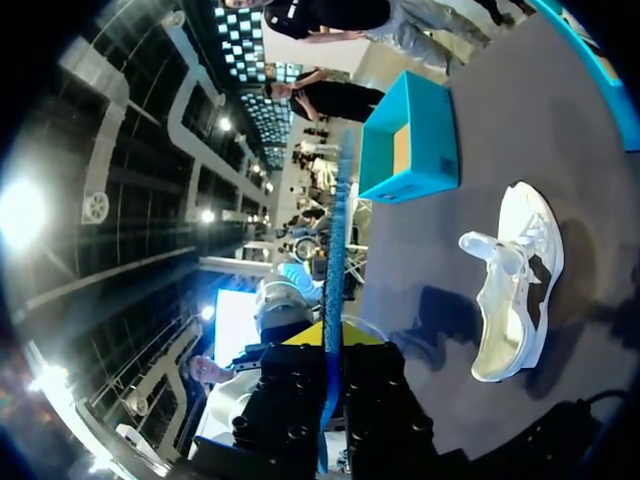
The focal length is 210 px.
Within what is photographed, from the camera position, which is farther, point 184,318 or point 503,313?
point 184,318

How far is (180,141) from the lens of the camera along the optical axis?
4.181m

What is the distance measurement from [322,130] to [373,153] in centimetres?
644.8

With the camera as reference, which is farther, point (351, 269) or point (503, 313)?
point (351, 269)

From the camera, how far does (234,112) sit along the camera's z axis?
5.904 metres

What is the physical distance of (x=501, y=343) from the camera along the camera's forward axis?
0.632 feet

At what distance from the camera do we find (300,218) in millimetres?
4395

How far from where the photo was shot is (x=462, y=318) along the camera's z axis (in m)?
0.347

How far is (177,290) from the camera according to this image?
4839 mm

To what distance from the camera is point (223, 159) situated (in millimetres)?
6248

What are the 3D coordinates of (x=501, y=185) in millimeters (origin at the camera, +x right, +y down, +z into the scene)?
(330, -104, 272)

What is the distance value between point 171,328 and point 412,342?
6279 millimetres

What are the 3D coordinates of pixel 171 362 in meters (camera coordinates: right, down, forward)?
(-4.272, 3.368, 4.100)

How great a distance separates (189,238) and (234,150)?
132.98 inches

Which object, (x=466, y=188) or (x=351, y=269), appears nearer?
(x=466, y=188)

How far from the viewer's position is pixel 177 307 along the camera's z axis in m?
4.803

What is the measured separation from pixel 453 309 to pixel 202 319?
23.993 ft
